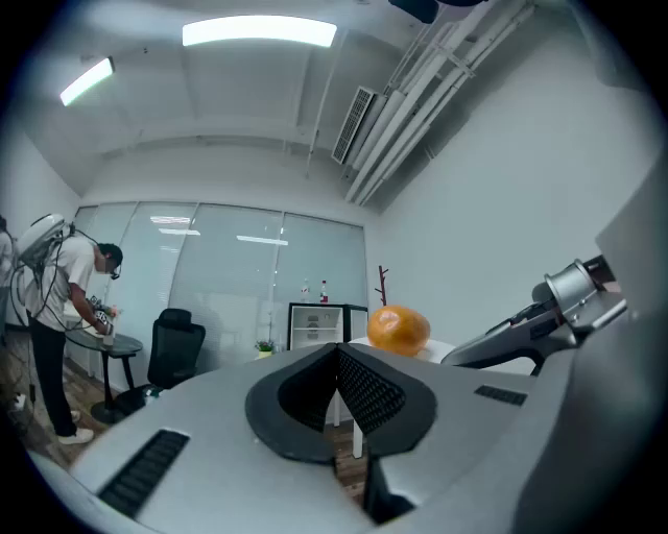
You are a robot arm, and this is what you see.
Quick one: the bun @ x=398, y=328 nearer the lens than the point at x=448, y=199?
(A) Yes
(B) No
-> A
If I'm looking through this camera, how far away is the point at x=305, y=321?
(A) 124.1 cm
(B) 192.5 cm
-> A
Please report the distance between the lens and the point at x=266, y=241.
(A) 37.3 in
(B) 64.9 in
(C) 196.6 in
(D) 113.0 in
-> B
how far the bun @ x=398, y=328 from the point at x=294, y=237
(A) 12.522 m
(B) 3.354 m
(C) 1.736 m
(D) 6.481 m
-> C
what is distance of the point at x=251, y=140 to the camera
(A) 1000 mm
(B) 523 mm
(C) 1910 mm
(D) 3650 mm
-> C
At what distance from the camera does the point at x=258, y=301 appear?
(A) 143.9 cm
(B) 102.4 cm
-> A
